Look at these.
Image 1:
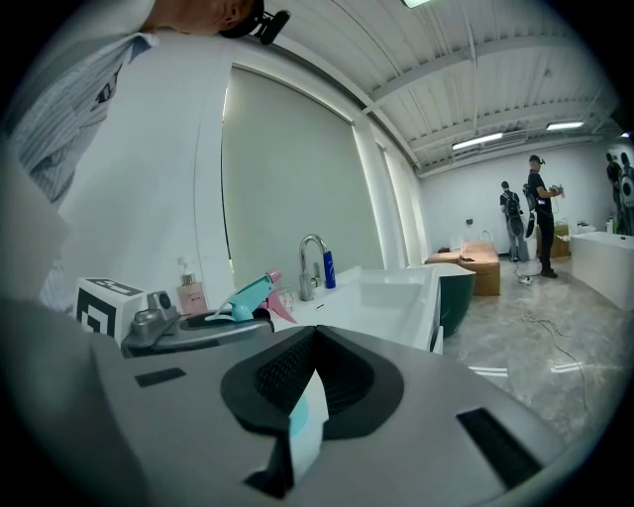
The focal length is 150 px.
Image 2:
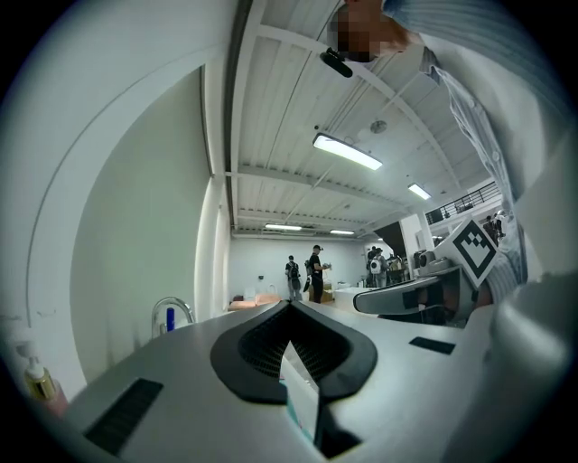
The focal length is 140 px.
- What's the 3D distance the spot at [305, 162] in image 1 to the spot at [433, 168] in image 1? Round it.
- around 447 centimetres
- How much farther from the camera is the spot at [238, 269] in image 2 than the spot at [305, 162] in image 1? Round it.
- 350 centimetres
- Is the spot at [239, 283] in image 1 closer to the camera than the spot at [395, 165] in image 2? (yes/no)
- yes
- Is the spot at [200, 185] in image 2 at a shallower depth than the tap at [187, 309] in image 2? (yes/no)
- no
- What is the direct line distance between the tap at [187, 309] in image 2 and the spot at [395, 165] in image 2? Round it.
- around 355 centimetres
